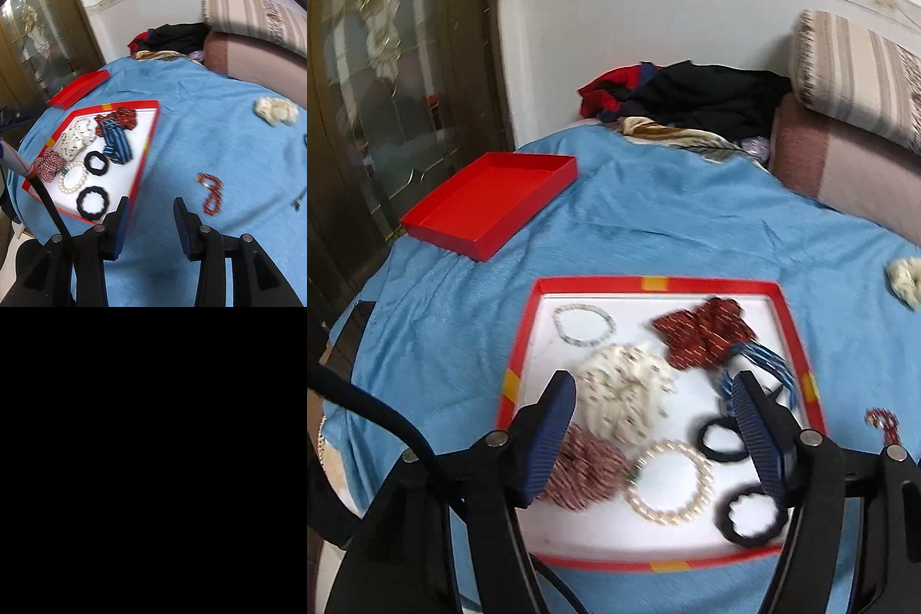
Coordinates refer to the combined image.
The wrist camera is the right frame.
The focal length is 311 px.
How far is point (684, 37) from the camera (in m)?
0.605
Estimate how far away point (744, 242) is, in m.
0.407
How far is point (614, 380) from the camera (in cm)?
23.4
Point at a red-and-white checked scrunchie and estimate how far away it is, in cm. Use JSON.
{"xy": [587, 473], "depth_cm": 17.9}
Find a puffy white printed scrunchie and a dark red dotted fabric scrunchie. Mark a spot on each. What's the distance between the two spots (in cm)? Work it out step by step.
Puffy white printed scrunchie: at (622, 393), depth ≈ 22.5 cm
Dark red dotted fabric scrunchie: at (703, 334), depth ≈ 26.9 cm
Gap across the image ≈ 7.7 cm
Depth gap = 26.9 - 22.5 = 4.4 cm
Distance = sqrt(gap across the image^2 + depth gap^2) = sqrt(7.7^2 + 4.4^2) = 8.9 cm
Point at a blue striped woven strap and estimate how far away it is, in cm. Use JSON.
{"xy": [766, 363], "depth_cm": 22.0}
